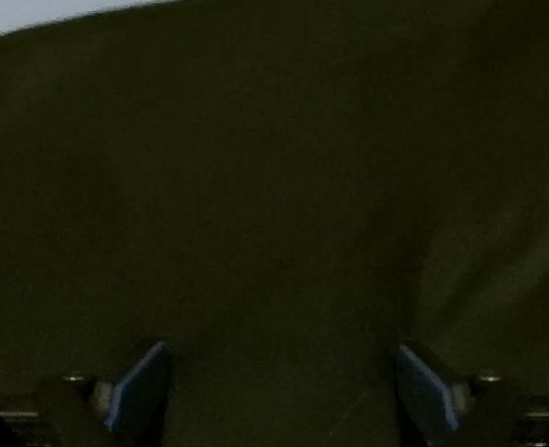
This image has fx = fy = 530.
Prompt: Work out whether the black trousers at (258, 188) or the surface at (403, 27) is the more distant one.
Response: The surface at (403, 27)

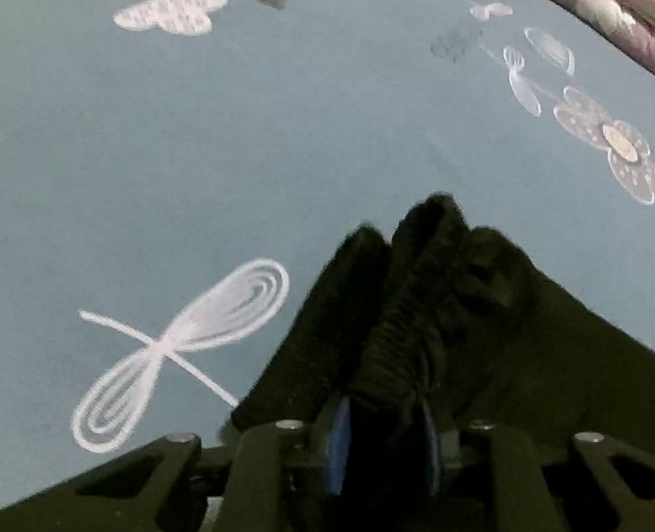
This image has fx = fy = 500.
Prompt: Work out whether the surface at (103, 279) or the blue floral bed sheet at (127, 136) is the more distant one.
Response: The blue floral bed sheet at (127, 136)

